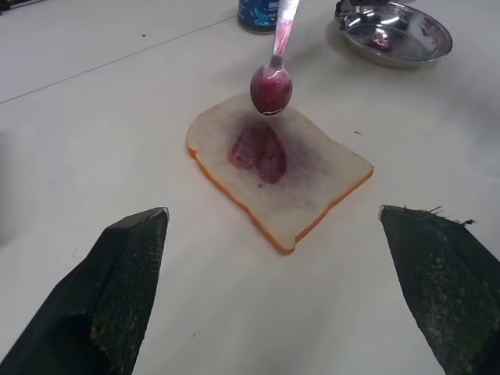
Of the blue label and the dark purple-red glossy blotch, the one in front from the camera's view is the dark purple-red glossy blotch.
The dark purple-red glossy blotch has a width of two inches.
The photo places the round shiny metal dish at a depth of fifteen inches.
